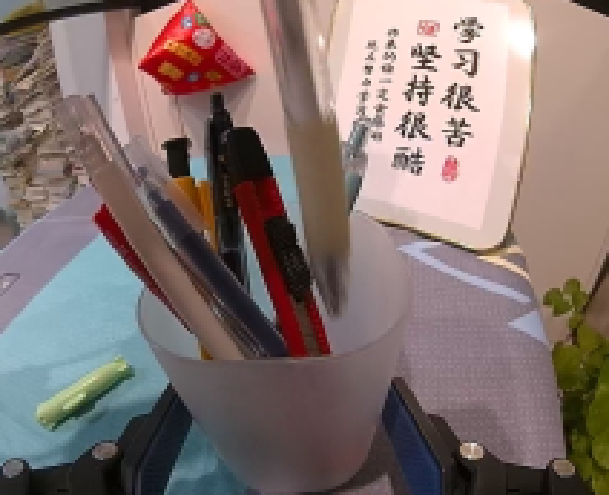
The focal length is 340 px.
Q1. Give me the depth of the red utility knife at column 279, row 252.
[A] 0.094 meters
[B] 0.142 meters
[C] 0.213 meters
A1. [A]

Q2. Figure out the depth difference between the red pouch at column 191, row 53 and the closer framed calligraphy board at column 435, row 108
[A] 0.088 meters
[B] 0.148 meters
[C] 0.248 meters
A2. [C]

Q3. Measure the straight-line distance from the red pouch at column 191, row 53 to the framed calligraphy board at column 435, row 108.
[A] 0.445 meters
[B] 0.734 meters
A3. [A]

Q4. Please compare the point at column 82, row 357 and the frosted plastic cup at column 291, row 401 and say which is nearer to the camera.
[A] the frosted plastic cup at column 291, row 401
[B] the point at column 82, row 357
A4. [A]

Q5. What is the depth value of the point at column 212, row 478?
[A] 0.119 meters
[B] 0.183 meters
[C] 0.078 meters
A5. [A]

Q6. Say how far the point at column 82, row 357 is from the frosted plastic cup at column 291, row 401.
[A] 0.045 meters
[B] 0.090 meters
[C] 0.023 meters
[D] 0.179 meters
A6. [D]

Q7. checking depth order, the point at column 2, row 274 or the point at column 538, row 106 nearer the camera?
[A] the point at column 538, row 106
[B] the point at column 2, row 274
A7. [B]

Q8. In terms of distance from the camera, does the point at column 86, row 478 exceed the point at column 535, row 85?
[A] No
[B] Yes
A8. [A]

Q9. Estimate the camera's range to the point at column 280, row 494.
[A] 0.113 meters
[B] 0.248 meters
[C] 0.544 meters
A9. [A]

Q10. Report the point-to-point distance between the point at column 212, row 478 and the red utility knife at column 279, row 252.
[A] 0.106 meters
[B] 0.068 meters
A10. [A]

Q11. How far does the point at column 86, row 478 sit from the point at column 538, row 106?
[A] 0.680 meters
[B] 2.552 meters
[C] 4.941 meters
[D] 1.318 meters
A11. [A]

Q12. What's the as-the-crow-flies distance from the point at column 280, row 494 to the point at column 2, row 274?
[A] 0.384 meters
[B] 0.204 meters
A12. [A]

